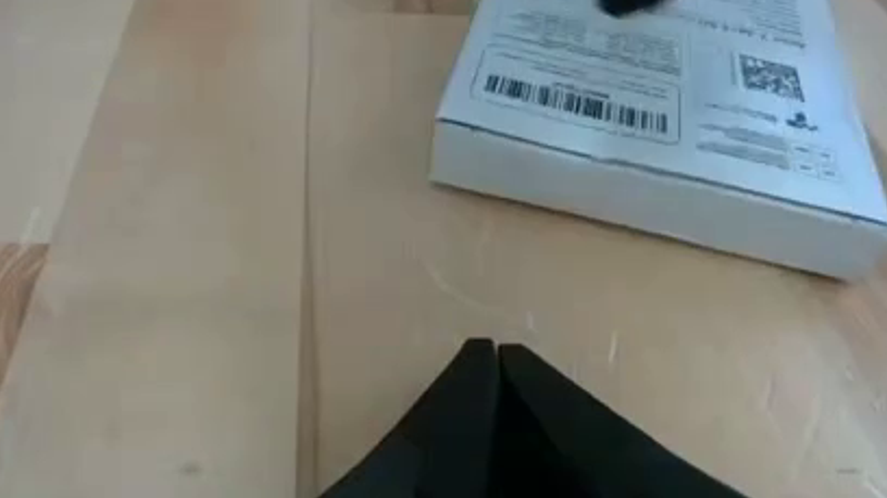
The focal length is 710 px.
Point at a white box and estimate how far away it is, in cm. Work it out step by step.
Position in the image: (664, 77)
Edge pixels: (470, 28), (861, 121)
Span in the image = √((861 - 470)² + (121 - 28)²) = 402 px
Actual span ≈ 8.1 cm
Depth = focal length × actual span / span in the image = 710 × 8.1 / 402 = 14.3 cm
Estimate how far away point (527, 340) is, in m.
0.12
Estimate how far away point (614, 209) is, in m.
0.13
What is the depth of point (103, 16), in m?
0.17
